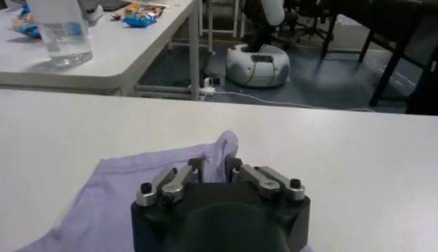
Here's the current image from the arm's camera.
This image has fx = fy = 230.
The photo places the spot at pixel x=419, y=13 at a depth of 4.8 ft.
